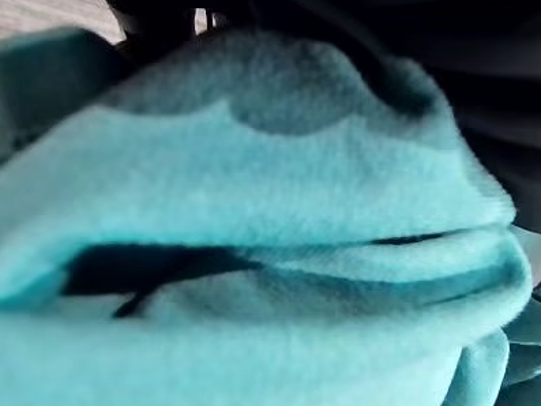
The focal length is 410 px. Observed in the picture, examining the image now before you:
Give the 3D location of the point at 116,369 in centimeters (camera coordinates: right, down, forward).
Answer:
(-2.0, 2.3, 6.0)

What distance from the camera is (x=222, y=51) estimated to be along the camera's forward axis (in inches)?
2.38

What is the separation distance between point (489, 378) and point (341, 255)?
0.044m

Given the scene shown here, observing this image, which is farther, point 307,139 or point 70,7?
point 70,7

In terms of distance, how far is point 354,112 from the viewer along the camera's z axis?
0.217 ft

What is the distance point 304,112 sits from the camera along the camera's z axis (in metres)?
0.064

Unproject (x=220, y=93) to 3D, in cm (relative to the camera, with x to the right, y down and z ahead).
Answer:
(-0.6, -1.5, 5.7)

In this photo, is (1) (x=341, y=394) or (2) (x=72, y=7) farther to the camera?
(2) (x=72, y=7)

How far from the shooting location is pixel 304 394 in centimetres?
6.0

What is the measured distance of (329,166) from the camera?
0.190 feet

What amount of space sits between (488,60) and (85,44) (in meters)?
0.062

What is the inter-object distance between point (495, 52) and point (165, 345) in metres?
0.066

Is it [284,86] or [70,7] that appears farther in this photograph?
[70,7]

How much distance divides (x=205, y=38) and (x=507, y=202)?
0.057 m

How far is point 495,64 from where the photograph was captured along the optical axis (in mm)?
61

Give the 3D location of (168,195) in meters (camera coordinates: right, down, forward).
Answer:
(-0.013, -0.001, 0.056)

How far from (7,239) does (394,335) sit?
0.051 m

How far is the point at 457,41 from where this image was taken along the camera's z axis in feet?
0.211

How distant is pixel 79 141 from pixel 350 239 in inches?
1.41

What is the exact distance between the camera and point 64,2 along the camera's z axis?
2.380ft

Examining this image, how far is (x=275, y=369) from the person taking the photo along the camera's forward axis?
59mm
